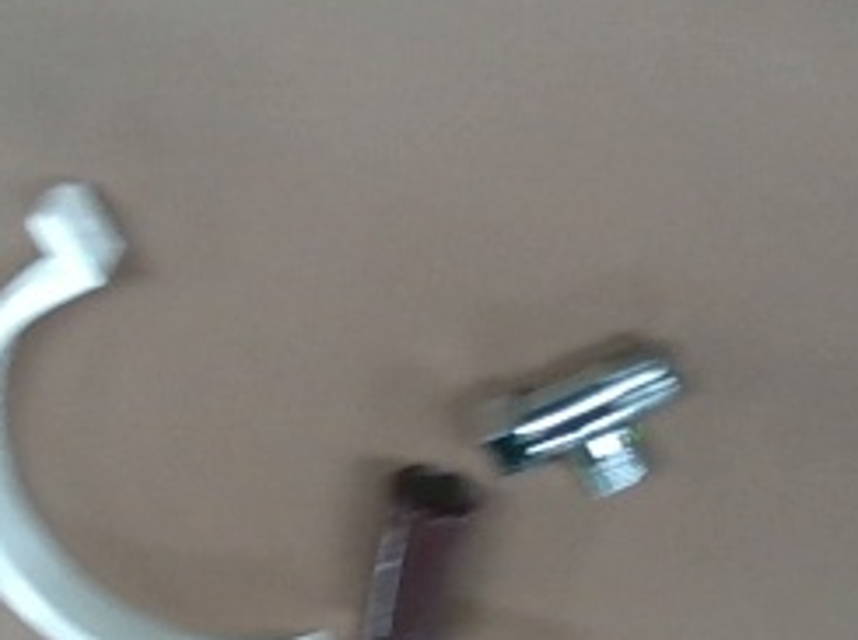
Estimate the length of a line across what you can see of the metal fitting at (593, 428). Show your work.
Actual size ≈ 5.9 cm
Edge pixels: (505, 471), (681, 386)
Apparent size = √((681 - 505)² + (471 - 386)²) = 195 px
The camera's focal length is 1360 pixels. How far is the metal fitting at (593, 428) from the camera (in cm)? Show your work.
Distance = focal length × actual size / apparent size = 1360 × 5.9 / 195 = 41.1 cm
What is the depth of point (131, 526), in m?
0.469
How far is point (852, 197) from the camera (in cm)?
37.7
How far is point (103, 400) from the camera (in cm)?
44.7
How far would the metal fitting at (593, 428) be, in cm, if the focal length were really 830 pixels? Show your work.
Distance = focal length × actual size / apparent size = 830 × 5.9 / 195 = 25.1 cm
